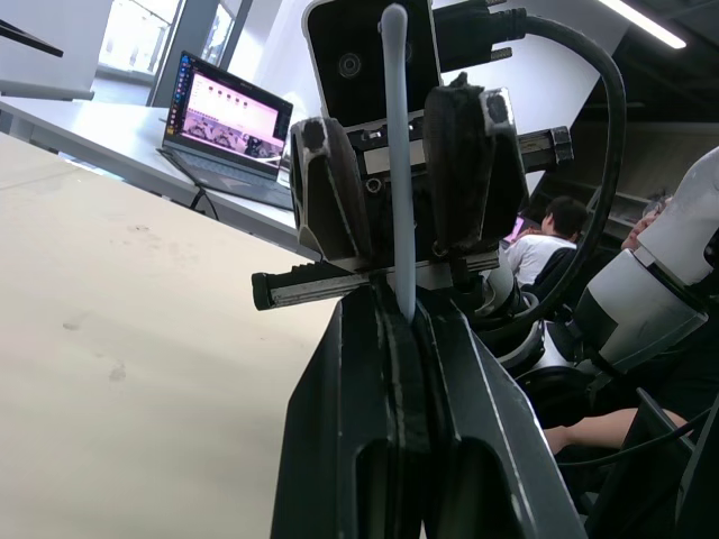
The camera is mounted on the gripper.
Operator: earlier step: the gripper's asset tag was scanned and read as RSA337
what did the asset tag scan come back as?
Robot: the asset tag was read as RSA337.
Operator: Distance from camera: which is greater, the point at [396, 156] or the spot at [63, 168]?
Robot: The spot at [63, 168]
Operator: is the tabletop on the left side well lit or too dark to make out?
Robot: it's well lit, and the pale surface is easy to make out.
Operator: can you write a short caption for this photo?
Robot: a tilted view past a black robot gripper toward a pale tabletop, with an office-like room behind it.
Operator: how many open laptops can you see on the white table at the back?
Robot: just one
